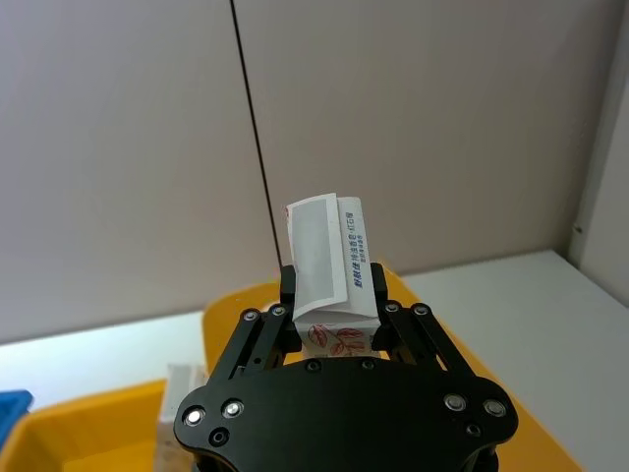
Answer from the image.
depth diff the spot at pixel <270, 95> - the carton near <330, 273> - 24.6 centimetres.
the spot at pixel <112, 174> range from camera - 41.3 centimetres.
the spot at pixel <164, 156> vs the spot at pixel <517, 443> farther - The spot at pixel <164, 156>.
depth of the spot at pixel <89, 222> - 43.8 centimetres.
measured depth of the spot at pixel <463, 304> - 48.1 centimetres.
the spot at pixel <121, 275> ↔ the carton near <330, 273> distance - 41.4 centimetres.
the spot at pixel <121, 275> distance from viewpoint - 47.9 centimetres.
